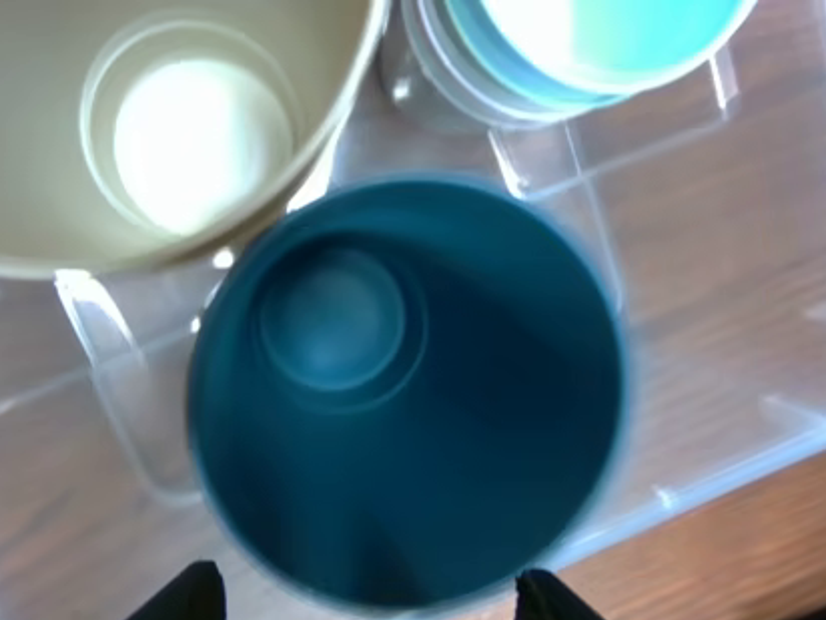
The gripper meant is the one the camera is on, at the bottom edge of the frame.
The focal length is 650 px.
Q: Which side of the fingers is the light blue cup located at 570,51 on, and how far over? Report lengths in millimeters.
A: right by 47 mm
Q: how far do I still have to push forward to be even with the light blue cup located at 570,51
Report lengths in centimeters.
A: ~10.3 cm
